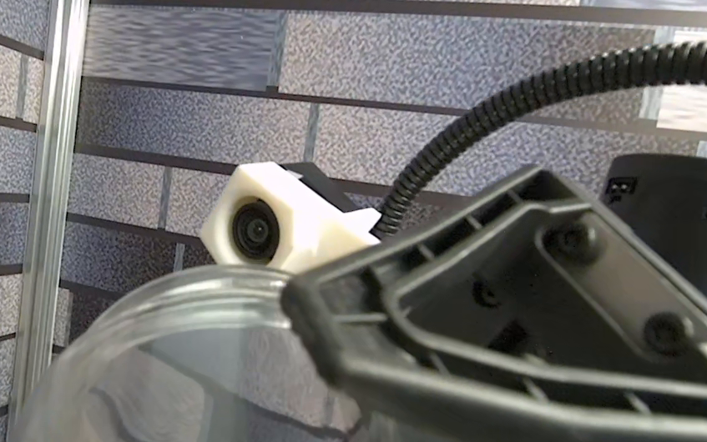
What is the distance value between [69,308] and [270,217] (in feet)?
2.048

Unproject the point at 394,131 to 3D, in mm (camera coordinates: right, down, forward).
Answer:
(36, -87, 616)

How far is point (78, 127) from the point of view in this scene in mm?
675

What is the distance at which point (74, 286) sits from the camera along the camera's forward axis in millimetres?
680

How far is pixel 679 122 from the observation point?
0.587 metres

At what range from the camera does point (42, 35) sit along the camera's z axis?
0.642 metres

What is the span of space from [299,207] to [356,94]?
46.7cm

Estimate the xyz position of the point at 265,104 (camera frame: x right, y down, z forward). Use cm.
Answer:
(-10.3, -12.3, 63.6)

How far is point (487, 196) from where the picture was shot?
0.369ft

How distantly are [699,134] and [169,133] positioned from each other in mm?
527

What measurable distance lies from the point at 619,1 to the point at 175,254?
0.508m

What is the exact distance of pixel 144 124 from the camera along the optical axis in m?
0.659

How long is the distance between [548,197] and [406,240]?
0.044 meters

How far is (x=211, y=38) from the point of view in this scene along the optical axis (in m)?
0.644

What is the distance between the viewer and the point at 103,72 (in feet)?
2.188

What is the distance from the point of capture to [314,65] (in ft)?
2.057

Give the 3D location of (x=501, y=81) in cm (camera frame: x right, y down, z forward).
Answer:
(13.6, -12.7, 60.2)
